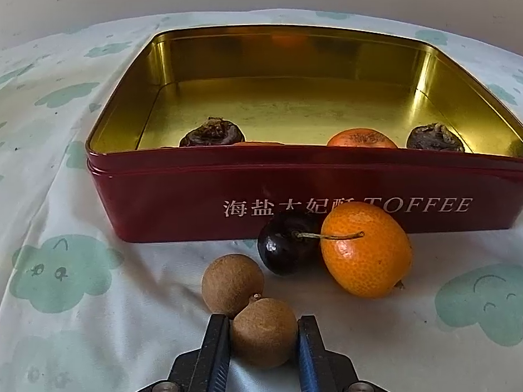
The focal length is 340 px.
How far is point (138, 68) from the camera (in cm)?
19.3
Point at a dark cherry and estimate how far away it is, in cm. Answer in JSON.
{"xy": [285, 248], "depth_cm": 13.2}
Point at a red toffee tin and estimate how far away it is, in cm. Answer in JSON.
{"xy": [315, 201], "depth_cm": 14.4}
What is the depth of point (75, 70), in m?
0.314
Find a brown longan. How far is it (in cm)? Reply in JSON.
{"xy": [264, 338], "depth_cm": 10.8}
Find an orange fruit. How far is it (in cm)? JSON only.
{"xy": [363, 137], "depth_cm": 16.1}
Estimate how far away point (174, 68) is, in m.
0.255
